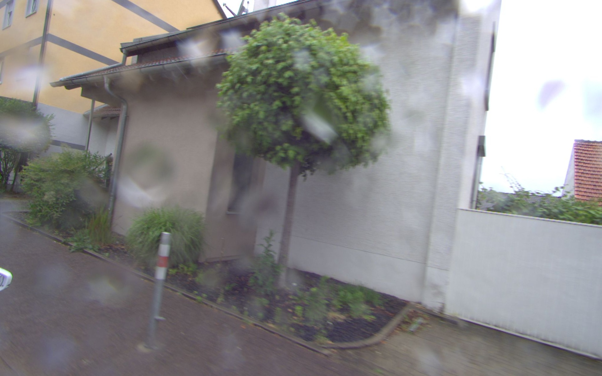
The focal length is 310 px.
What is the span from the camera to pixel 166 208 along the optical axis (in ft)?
20.6

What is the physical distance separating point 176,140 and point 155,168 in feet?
2.78

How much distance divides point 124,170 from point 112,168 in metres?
0.50

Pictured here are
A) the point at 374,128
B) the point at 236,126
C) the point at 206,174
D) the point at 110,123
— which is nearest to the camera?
the point at 236,126

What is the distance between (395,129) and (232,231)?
3.66 m

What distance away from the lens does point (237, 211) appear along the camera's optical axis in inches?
257

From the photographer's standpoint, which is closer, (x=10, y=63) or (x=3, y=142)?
(x=3, y=142)

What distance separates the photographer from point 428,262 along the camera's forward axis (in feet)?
16.6

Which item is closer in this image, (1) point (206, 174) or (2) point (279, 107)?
(2) point (279, 107)

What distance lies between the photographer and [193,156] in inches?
236

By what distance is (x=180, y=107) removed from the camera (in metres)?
6.33

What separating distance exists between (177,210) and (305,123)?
116 inches

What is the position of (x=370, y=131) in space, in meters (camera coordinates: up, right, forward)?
(0.88, 0.95, 4.33)

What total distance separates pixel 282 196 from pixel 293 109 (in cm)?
312

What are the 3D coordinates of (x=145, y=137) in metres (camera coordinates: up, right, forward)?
(1.27, -3.51, 6.91)

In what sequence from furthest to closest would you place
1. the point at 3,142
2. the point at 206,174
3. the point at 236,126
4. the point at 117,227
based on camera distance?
the point at 3,142, the point at 117,227, the point at 206,174, the point at 236,126

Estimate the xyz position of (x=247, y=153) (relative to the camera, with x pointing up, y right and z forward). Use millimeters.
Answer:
(607, -811, 4546)

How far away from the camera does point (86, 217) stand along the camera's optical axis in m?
7.06

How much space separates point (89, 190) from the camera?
22.8ft

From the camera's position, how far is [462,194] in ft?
17.0

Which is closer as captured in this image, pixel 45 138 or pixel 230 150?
pixel 230 150

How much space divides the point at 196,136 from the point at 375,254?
4000 mm

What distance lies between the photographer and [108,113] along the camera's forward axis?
1250 centimetres
